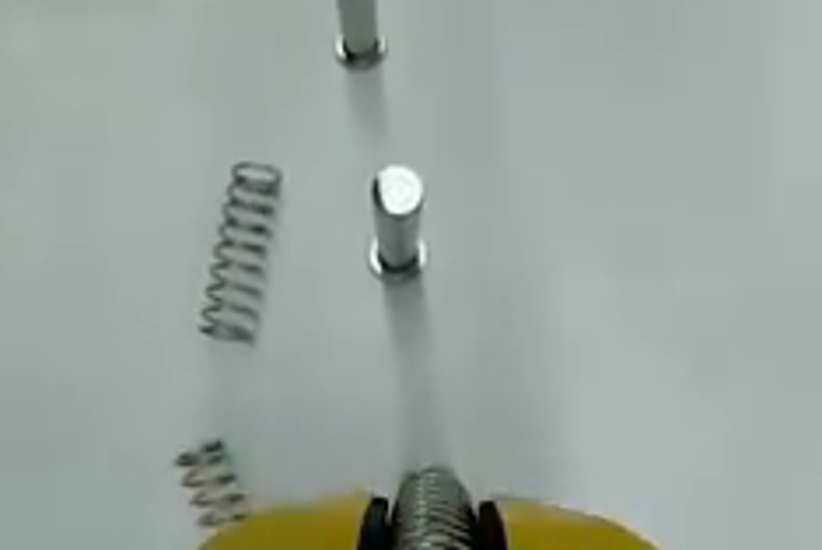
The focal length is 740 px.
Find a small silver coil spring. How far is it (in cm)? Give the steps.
Pixel: (253, 197)
Opposite edges: (226, 341), (256, 162)
Apparent span = √((256 − 226)² + (341 − 162)²) = 181 px
Actual span ≈ 5.7 cm
Depth = focal length × actual span ÷ apparent span = 740 × 5.7 ÷ 181 = 23.3 cm
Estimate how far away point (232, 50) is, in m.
0.25
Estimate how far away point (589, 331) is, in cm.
21.4
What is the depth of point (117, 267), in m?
0.22
